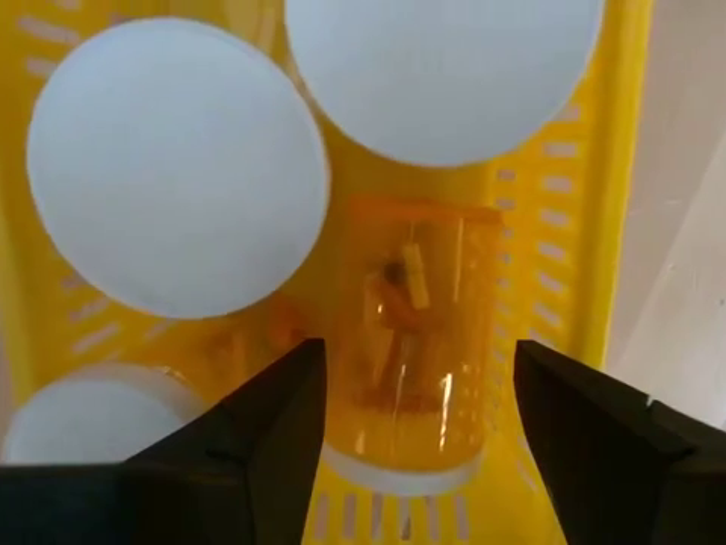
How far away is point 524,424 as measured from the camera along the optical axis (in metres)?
0.10

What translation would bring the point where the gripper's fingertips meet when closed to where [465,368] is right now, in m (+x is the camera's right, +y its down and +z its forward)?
(0.010, 0.004, 0.010)

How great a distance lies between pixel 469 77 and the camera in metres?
0.07

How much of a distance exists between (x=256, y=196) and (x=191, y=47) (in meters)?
0.02

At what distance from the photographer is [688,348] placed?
0.15 m

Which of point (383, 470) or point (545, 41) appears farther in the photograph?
point (383, 470)

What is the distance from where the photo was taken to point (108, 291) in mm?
78

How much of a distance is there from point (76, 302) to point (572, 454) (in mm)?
102

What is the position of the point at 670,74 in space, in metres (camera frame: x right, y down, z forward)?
(0.086, -0.055, 0.133)

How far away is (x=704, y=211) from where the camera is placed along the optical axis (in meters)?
0.14

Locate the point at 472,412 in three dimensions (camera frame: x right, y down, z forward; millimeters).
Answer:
(27, 35, 121)

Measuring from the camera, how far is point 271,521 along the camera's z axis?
0.232ft

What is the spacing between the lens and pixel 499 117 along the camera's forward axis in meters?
0.07

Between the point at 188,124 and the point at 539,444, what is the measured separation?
8.2 centimetres

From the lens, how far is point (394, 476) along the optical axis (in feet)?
0.39

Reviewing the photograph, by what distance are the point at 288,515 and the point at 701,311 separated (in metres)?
0.14

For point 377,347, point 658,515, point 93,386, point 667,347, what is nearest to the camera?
point 658,515

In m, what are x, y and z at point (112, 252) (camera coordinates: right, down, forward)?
(-0.038, -0.003, 0.076)

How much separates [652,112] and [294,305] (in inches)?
4.56

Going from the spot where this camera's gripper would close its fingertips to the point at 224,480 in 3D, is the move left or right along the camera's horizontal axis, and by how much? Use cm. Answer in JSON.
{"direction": "left", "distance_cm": 3.0}

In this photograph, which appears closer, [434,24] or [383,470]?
[434,24]

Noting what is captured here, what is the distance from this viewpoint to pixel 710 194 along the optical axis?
141mm

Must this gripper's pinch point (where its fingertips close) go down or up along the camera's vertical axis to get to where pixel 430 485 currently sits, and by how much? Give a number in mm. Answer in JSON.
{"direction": "down", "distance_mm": 32}

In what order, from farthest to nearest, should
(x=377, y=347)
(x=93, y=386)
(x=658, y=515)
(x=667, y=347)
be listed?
1. (x=667, y=347)
2. (x=377, y=347)
3. (x=93, y=386)
4. (x=658, y=515)

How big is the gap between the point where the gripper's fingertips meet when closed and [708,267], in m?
0.10

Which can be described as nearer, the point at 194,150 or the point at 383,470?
the point at 194,150
